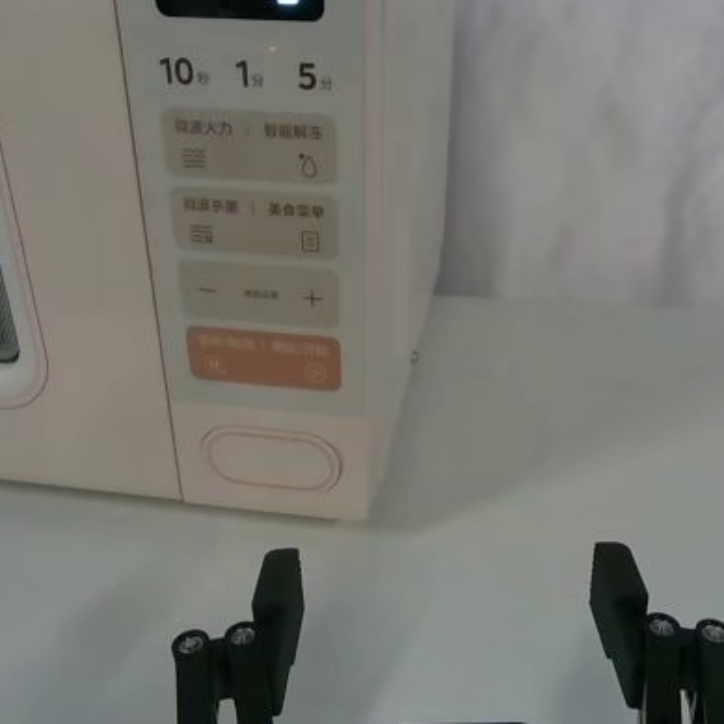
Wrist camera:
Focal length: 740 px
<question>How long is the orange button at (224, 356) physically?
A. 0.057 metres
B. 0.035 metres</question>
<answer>A</answer>
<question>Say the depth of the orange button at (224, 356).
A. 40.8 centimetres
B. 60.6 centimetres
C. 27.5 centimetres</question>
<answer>C</answer>
